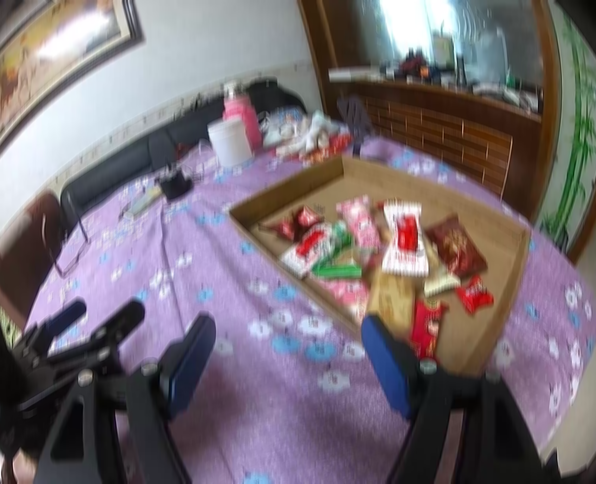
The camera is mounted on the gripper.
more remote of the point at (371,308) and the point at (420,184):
The point at (420,184)
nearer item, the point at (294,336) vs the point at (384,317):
The point at (384,317)
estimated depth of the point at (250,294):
24 centimetres
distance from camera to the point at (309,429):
13 centimetres
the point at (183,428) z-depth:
14 centimetres
